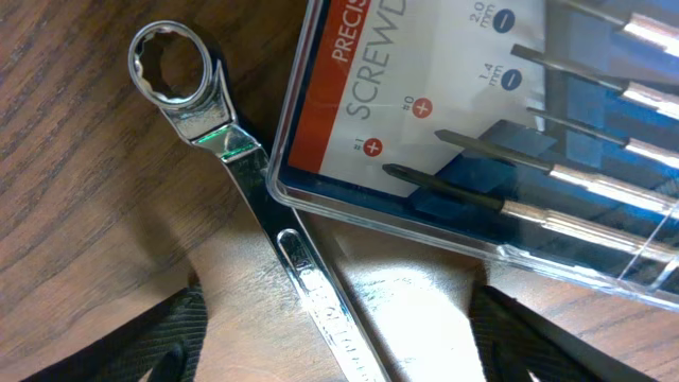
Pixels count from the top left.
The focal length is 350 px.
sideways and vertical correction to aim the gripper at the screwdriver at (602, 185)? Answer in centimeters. Right 6.2 cm; up 3.9 cm.
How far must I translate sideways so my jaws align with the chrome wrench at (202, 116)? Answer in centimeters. Left 2.8 cm.
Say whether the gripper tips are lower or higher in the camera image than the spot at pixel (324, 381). Higher.
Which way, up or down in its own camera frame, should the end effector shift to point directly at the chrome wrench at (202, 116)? Up.
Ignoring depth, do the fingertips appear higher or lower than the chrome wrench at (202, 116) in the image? Lower.
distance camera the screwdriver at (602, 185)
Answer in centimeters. 8.0 cm.
